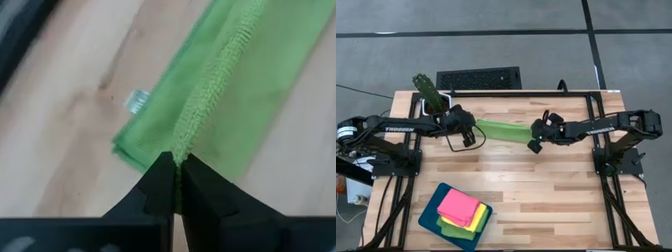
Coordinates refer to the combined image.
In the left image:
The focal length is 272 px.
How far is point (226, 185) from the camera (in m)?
0.074
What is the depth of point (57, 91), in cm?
25.0
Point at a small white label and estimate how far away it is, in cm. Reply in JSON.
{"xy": [139, 100], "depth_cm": 22.4}
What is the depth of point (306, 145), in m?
0.181
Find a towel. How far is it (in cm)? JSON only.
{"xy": [256, 55], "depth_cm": 21.2}
